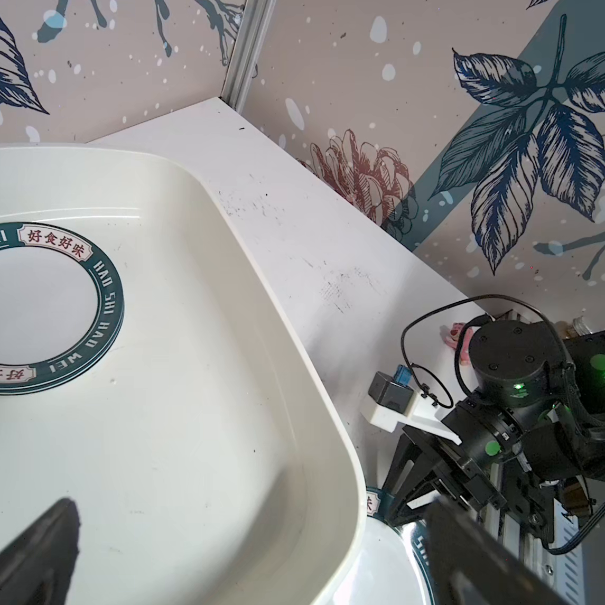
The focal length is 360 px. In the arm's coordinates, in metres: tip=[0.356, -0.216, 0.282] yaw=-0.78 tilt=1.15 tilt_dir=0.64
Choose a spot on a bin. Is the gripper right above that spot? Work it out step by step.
Bin: at (296, 383)
Spot straight below the gripper: (145, 579)
Offset right in the picture ≈ 0.118 m
Offset up in the picture ≈ 0.149 m
Picture right, in the arm's axes = (cos(yaw), sin(yaw)) = (cos(-0.78), sin(-0.78)) = (0.711, -0.703)
Picture up, in the arm's axes = (-sin(yaw), cos(yaw)) = (0.703, 0.711)
Move = offset right * picture right + offset up * picture up = 0.118 * (0.711, -0.703) + 0.149 * (0.703, 0.711) = (0.189, 0.023) m
New position = tip + move = (0.356, -0.216) + (0.189, 0.023) = (0.545, -0.193) m
Distance to move = sqrt(0.189^2 + 0.023^2) = 0.190 m
Lined up (within 0.02 m)? 0.190 >= 0.02, so no
